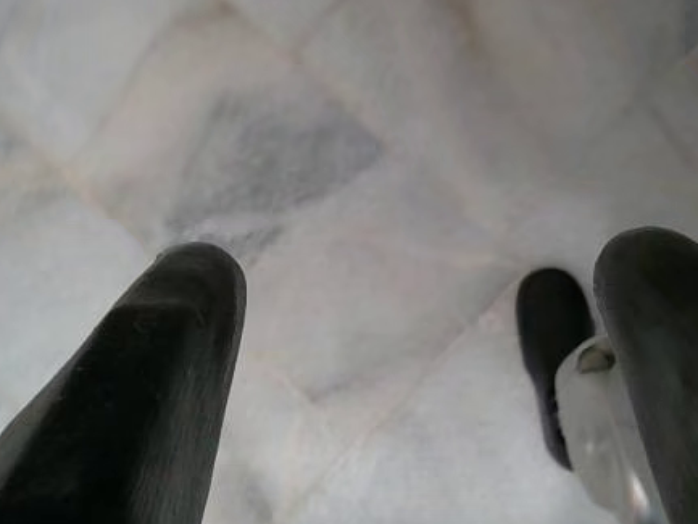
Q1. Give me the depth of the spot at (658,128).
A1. Roughly 60.3 cm.

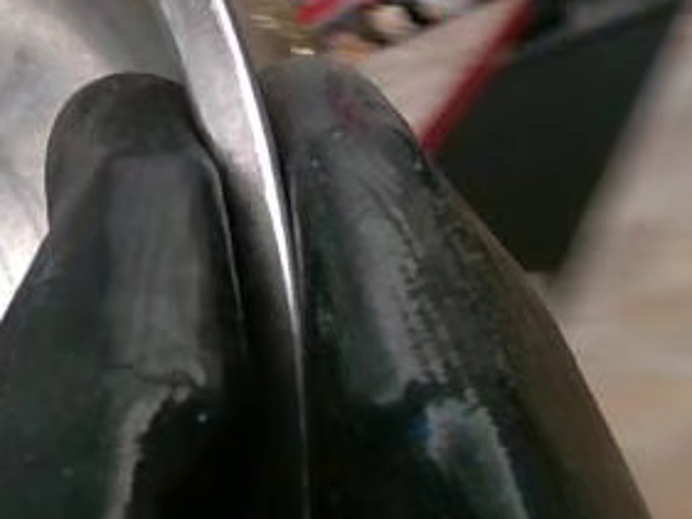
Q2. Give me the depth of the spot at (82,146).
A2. Roughly 7.3 cm.

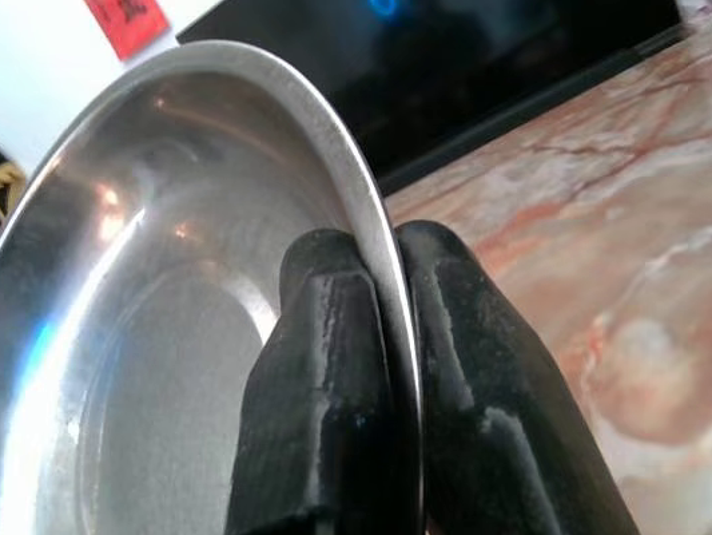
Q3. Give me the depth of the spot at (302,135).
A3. Roughly 10.3 cm.

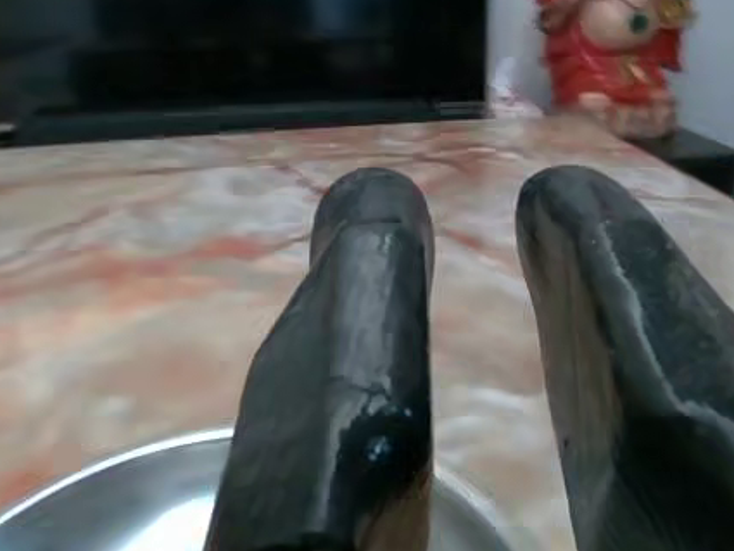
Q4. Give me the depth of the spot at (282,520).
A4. Roughly 6.4 cm.

